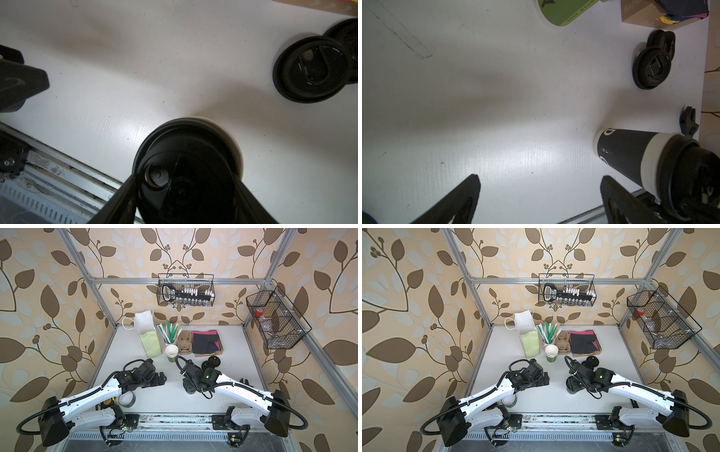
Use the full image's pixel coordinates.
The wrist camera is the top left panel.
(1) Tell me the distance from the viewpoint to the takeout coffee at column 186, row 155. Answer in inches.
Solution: It's roughly 3in from the lens.
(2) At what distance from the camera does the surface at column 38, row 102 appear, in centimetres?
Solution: Roughly 25cm from the viewpoint.
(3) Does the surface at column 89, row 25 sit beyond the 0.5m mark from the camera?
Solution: No
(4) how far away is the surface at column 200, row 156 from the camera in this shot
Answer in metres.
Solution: I'd estimate 0.08m.
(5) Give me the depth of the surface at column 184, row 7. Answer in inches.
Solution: 8in or so.
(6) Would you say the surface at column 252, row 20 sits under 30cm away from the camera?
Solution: Yes
